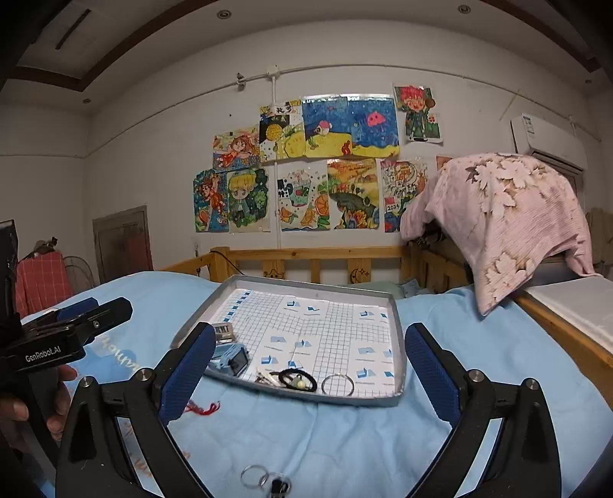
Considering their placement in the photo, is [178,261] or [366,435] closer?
[366,435]

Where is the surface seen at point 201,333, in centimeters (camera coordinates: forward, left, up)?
(9.3, 4.7, -3.3)

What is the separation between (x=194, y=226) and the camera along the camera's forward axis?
134.8 centimetres

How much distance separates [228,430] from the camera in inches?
8.41

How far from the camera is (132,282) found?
47.9 centimetres

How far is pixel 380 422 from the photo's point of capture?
220 millimetres

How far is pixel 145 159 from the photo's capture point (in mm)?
1332

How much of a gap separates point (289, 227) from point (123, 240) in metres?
1.46

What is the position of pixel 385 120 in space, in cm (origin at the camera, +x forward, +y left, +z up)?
(105.0, -41.2, 73.1)

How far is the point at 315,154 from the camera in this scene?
114.8 centimetres

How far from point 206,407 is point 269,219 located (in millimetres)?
1092

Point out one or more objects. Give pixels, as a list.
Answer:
- metal ring (338, 384)
- black hair tie (297, 379)

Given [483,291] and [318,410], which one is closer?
[318,410]

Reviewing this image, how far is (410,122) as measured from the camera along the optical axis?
1026 mm

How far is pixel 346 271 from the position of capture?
1.21 m

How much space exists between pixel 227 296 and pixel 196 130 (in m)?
1.28

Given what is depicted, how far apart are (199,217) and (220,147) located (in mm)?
445

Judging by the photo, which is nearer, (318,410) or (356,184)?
(318,410)
